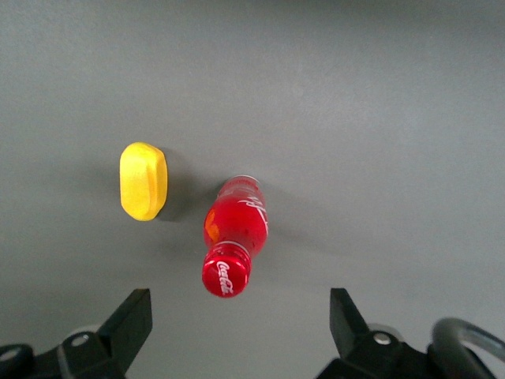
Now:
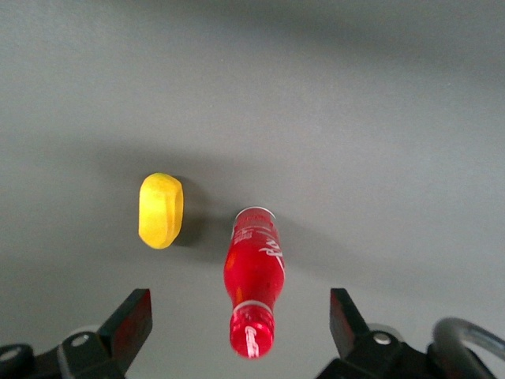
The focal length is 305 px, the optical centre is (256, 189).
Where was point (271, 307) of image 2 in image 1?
[248, 251]
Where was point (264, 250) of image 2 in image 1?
[244, 202]
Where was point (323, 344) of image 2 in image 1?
[321, 320]
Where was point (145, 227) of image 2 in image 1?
[127, 195]
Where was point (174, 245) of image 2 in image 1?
[161, 219]
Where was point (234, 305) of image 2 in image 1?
[210, 249]
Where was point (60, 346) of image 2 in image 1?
on the gripper
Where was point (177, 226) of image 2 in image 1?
[161, 196]
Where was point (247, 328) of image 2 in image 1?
[219, 263]
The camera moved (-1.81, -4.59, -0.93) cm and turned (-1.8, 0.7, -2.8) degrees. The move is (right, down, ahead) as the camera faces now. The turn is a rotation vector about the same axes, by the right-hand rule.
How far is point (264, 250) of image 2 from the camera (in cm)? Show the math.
Match in image 1: (244, 202)
Lens distortion: small
Without the rotation = (244, 202) rotated by (1.8, -0.7, 2.8) degrees = (240, 192)
Parallax in y = 192 − 250 = -58 px
Pixels from centre = 192 − 189 = 3 px
Depth = (focal length × move down − pixels from centre × move ahead) ÷ parallax = (305 × (-4.59) − 3 × (-0.93)) ÷ (-58) = (-1399.95 − (-2.79)) ÷ (-58) = -1397.16 ÷ (-58) = 24.1 cm
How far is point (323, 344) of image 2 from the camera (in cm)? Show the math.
Match in image 1: (321, 320)
Lens distortion: small
Without the rotation = (321, 320) rotated by (1.8, -0.7, 2.8) degrees = (310, 311)
Parallax in y = 311 − 344 = -33 px
Pixels from centre = 311 − 189 = 122 px
Depth = (focal length × move down − pixels from centre × move ahead) ÷ parallax = (305 × (-4.59) − 122 × (-0.93)) ÷ (-33) = (-1399.95 − (-113.46)) ÷ (-33) = -1286.49 ÷ (-33) = 39.0 cm
